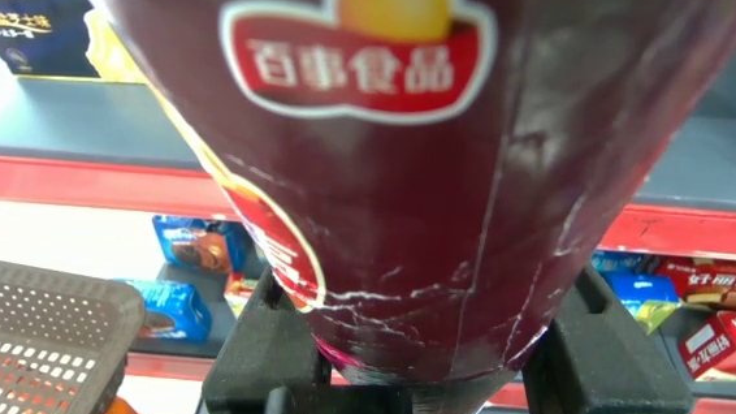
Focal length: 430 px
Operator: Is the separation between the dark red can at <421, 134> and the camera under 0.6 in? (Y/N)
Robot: N
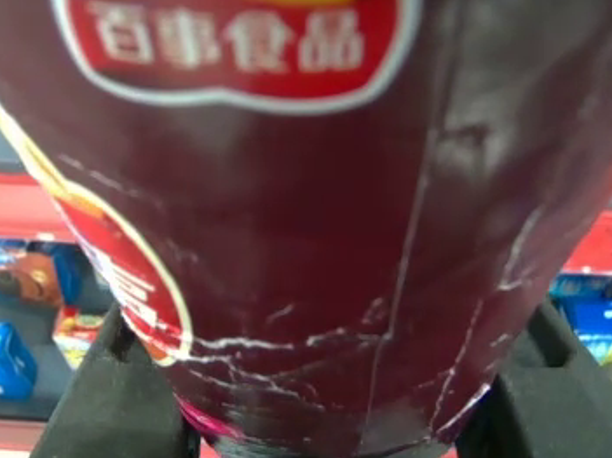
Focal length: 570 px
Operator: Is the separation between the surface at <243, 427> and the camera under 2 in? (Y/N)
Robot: N
